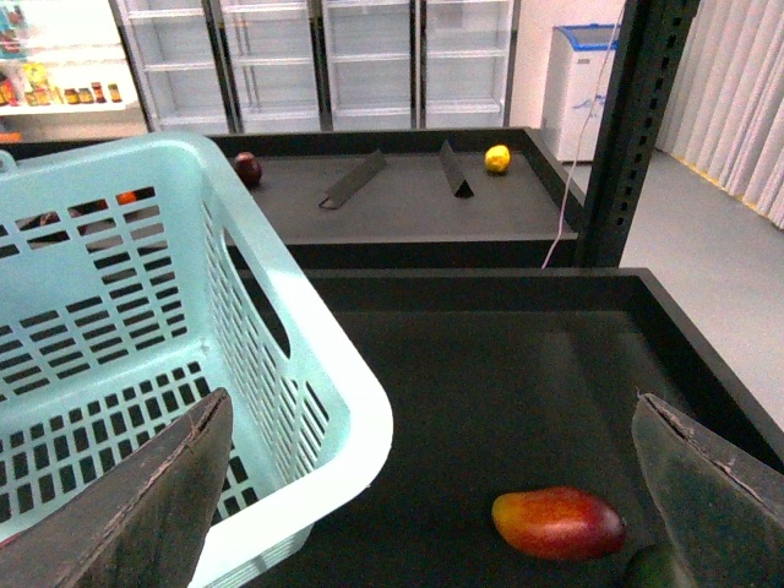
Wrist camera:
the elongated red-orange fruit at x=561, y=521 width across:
6.7 cm
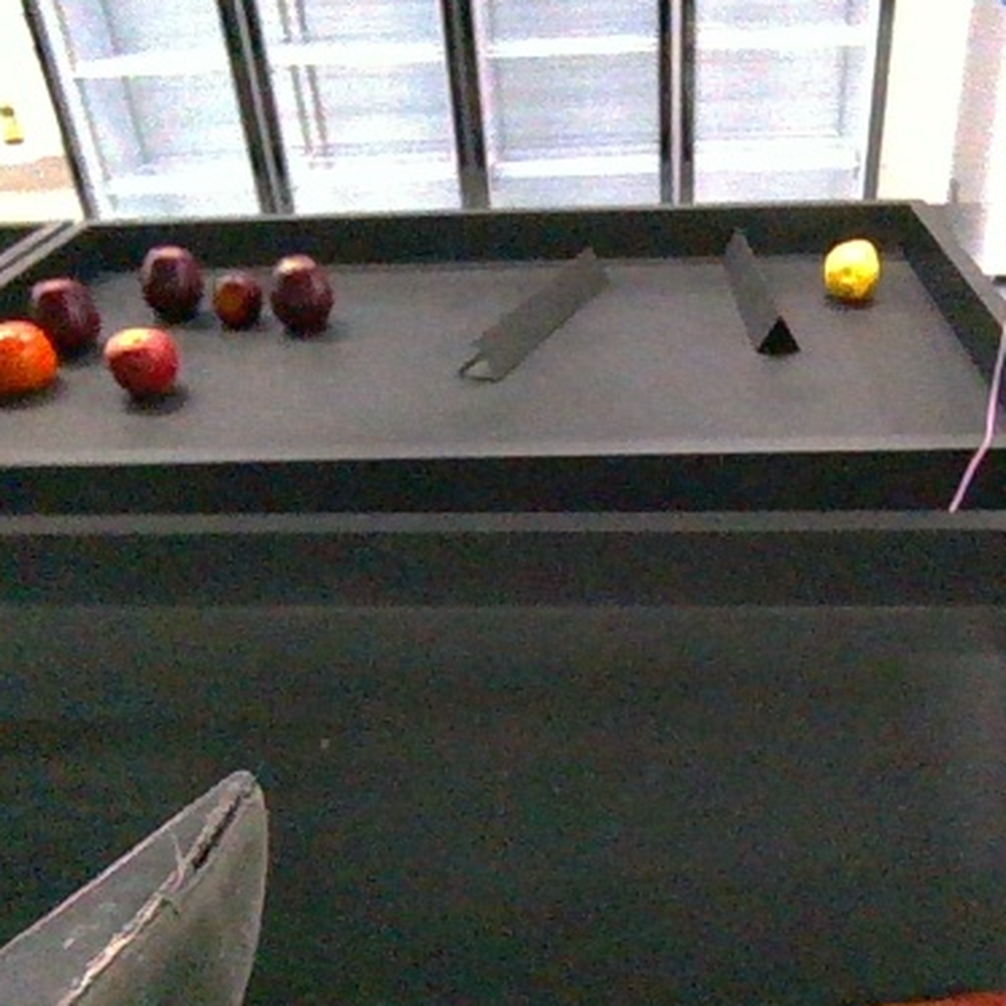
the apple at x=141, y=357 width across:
7.5 cm
